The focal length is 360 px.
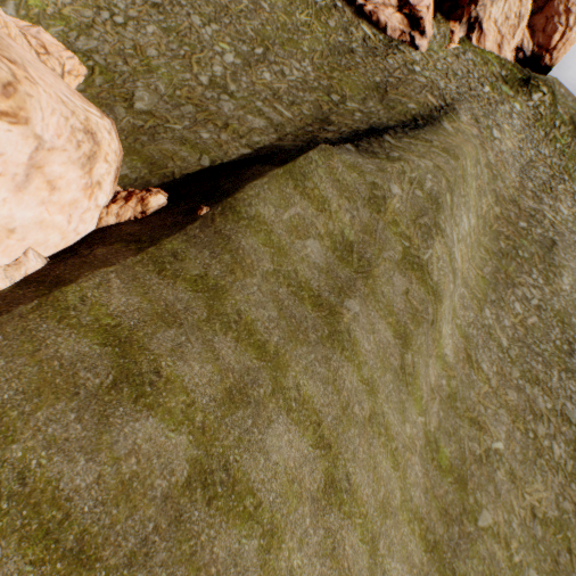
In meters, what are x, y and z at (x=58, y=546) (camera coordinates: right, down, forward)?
(-4.65, 5.25, 6.92)

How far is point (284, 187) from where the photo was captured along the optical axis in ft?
51.2

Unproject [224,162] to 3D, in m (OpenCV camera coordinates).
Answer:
(-3.58, -6.99, 21.16)

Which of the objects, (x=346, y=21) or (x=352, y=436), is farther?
(x=346, y=21)

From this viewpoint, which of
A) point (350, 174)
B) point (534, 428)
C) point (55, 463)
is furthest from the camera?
point (534, 428)

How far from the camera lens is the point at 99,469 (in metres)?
7.79

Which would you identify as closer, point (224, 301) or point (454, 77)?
point (224, 301)

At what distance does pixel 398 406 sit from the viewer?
14369 mm

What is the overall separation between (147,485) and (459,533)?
43.3 ft

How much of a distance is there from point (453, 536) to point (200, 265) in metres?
14.6

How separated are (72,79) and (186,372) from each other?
21.2 m

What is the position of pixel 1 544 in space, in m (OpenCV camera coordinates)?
(-5.61, 5.04, 6.69)

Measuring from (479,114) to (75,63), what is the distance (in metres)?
35.3

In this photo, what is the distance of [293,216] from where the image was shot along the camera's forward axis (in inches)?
597

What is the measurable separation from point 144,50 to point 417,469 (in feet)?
98.5

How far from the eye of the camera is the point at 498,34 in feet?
153

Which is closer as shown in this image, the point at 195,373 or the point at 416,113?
the point at 195,373

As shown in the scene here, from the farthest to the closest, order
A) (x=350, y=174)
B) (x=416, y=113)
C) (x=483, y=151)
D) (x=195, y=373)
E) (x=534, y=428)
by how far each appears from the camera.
1. (x=483, y=151)
2. (x=416, y=113)
3. (x=534, y=428)
4. (x=350, y=174)
5. (x=195, y=373)

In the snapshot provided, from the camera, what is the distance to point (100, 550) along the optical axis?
715cm

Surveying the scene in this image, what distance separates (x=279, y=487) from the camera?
9414 millimetres

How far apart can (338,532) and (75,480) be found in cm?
722

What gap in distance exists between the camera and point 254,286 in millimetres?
12634

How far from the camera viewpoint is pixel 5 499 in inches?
277
